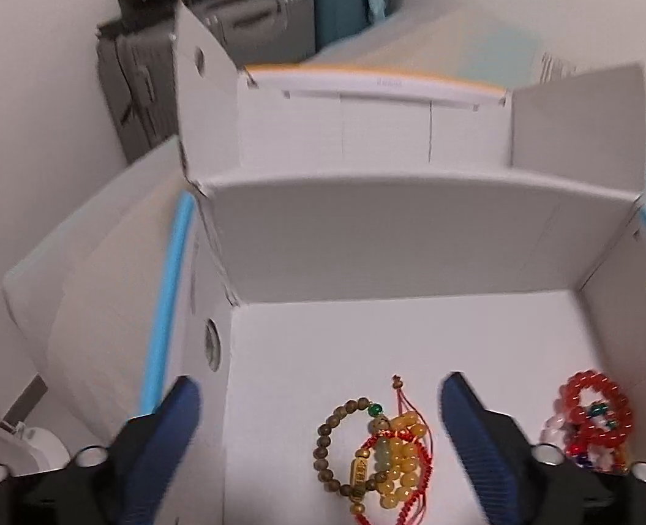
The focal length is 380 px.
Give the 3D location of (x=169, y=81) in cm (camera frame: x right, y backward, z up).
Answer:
(-25.7, -54.6, 31.0)

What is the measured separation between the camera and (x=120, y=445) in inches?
2.78

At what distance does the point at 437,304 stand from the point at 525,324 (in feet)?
0.27

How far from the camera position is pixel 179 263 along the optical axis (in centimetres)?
17.2

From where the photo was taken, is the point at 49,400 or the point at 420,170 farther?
the point at 49,400

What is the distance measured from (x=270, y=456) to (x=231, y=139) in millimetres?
286

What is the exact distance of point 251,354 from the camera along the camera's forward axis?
268 mm

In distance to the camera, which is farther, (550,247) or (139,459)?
(550,247)

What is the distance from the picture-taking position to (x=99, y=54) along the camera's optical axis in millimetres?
573

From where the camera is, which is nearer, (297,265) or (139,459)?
(139,459)

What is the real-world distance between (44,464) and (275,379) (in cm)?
81.1

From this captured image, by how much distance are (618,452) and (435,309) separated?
205 millimetres

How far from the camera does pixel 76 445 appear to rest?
2.249ft

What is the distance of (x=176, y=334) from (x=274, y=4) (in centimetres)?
76.3

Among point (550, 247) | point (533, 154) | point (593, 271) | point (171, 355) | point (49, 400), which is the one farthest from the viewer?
point (49, 400)

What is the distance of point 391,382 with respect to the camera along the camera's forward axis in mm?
255

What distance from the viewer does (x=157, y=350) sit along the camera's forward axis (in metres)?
0.14

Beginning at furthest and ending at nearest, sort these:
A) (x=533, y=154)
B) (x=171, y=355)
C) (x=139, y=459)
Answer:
(x=533, y=154) → (x=171, y=355) → (x=139, y=459)

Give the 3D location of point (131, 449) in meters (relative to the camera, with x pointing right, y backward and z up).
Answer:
(-0.044, -0.069, -0.042)

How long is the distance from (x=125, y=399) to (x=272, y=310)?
138mm

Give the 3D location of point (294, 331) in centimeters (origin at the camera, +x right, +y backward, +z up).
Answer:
(-2.2, -28.1, -5.2)

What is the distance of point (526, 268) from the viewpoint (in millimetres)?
280

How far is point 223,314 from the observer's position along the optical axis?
0.26m
